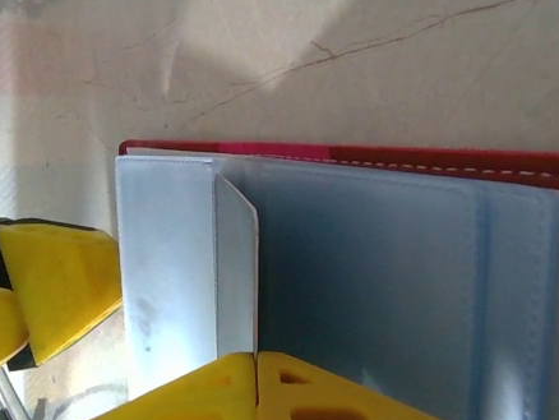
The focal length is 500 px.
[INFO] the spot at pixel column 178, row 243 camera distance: 0.145 metres
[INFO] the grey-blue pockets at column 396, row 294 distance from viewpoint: 0.094 metres
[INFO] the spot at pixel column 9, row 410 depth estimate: 0.414 metres
